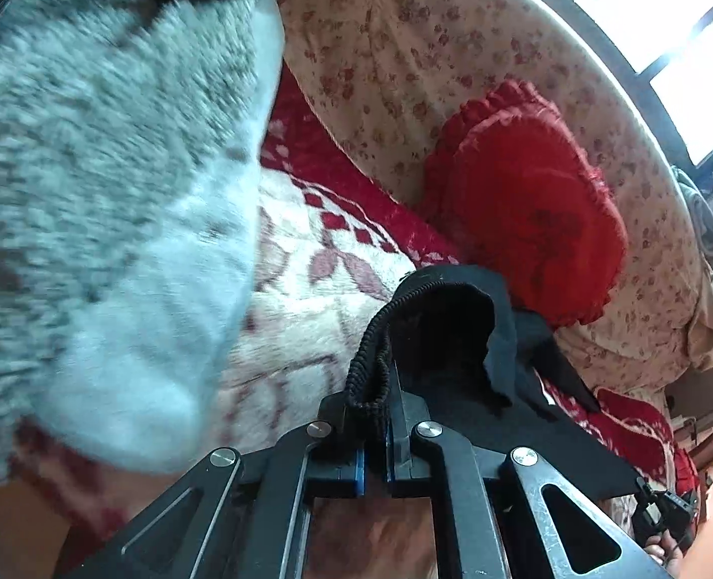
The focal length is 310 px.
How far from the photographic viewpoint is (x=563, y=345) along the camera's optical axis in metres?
0.553

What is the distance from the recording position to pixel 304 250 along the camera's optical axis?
236 millimetres

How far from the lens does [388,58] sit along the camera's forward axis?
1.374ft

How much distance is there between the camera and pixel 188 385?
0.129 m

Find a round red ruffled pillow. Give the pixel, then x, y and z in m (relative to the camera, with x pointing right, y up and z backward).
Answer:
(524, 204), at (0.231, 0.120, -0.371)

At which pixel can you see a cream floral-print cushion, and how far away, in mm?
(413, 68), 424 mm

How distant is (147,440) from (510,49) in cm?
70.6

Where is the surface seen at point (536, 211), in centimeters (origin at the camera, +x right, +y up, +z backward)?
(25.1, 11.1, -37.2)

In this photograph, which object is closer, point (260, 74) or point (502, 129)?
point (260, 74)

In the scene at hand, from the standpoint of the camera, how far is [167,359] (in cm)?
12.6

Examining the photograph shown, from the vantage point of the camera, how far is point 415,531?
0.483 ft

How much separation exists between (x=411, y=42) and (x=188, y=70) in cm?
45.4

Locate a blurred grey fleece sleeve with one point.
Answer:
(97, 194)

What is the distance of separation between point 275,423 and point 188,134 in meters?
0.193

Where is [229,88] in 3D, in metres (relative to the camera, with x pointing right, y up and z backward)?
(-0.106, 0.166, -0.200)

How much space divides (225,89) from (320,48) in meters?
0.335

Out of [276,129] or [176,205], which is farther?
[276,129]

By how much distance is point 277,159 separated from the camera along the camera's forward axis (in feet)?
0.991

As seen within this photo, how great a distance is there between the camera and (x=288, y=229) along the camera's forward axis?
9.41 inches

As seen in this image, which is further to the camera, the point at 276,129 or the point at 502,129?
the point at 502,129
